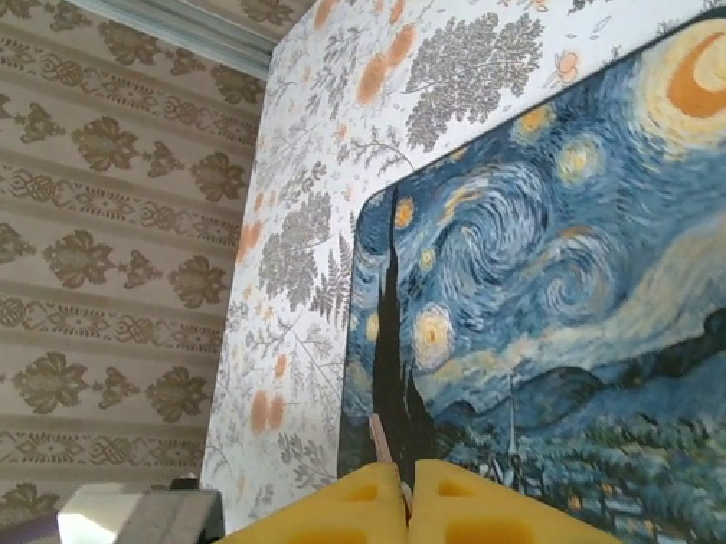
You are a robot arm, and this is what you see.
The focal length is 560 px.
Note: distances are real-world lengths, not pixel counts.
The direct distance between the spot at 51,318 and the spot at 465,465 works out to 61.4 cm.
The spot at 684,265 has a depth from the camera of 11.9 cm.
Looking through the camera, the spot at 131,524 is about 15.6 cm away.
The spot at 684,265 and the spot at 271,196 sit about 51.8 cm from each other.
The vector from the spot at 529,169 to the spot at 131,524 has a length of 15.2 cm.
